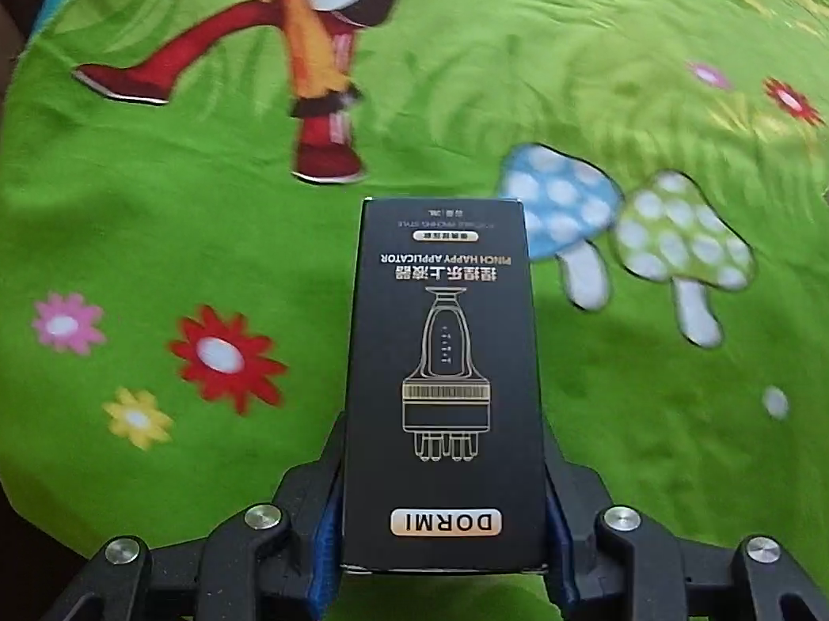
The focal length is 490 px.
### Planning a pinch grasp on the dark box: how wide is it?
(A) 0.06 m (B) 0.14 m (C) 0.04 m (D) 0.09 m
(C)

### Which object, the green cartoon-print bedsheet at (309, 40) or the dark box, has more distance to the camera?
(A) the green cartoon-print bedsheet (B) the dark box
(A)

